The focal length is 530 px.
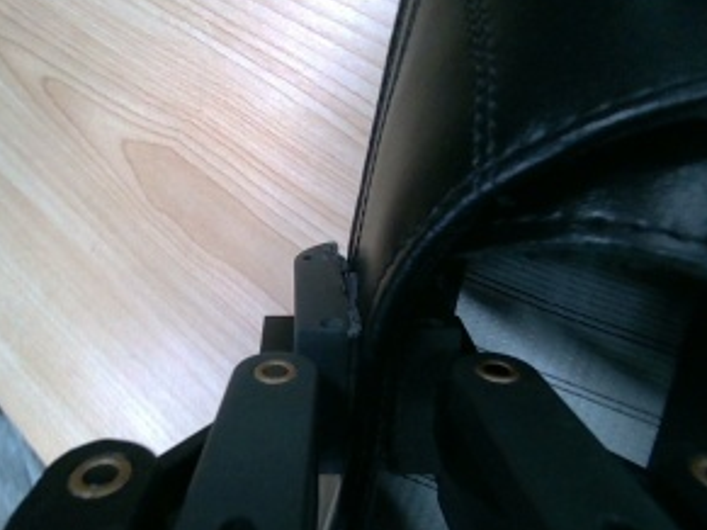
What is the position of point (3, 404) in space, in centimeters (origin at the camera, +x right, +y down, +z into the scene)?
(-15.3, 6.1, 21.9)

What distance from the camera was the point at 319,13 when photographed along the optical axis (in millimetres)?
187

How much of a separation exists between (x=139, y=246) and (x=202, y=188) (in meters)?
0.04

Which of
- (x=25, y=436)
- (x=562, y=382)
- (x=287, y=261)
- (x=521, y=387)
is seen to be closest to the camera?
(x=521, y=387)

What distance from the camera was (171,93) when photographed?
0.669ft

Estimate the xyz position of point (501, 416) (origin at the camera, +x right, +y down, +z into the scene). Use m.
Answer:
(0.018, 0.018, 0.065)

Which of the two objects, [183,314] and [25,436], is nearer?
[183,314]

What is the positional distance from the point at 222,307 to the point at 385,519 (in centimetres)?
8.8

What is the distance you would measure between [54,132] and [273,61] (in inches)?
4.24

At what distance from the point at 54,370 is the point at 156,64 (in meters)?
0.13

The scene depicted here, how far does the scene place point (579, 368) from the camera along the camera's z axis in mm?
153

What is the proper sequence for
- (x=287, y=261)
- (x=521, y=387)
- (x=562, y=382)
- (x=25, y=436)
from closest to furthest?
(x=521, y=387)
(x=562, y=382)
(x=287, y=261)
(x=25, y=436)

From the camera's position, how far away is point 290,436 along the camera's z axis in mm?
60

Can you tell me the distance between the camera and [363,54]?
0.593ft

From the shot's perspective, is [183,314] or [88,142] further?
[88,142]

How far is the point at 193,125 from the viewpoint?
20.0cm

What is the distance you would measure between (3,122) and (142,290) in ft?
0.38

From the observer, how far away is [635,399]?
0.487 feet

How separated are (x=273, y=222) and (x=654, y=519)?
15.1 centimetres

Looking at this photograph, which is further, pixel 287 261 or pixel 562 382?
pixel 287 261

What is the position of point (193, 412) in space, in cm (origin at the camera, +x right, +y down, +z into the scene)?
(-5.9, 5.4, 18.9)

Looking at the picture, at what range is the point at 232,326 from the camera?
187 millimetres

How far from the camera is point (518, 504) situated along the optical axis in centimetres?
5.4
